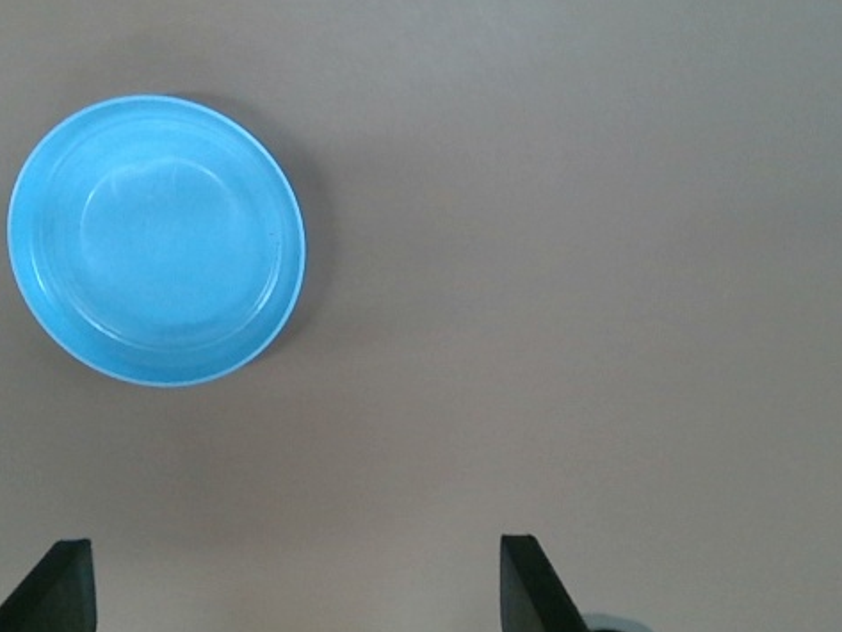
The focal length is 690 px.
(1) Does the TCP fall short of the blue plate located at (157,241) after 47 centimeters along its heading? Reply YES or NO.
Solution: NO
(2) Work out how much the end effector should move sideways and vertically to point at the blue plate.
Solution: left 11.4 centimeters and up 6.2 centimeters
